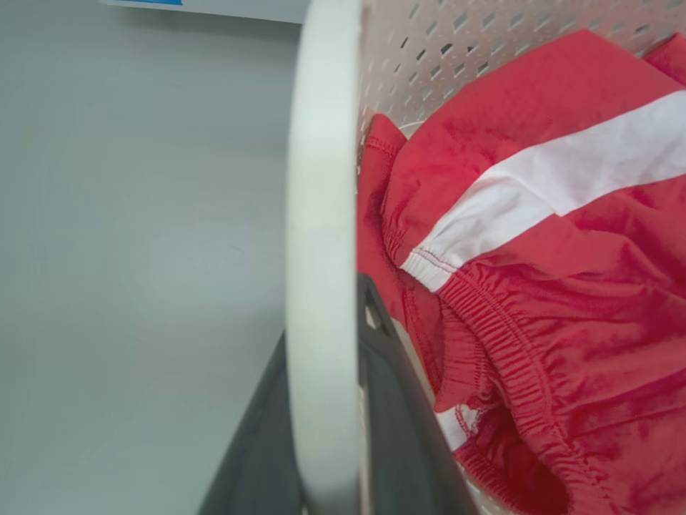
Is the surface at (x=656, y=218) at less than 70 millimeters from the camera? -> No
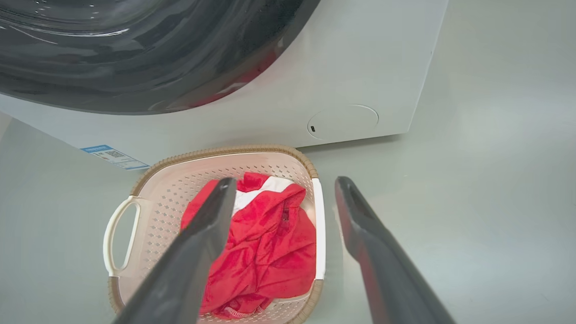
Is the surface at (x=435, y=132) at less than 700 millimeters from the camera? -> Yes
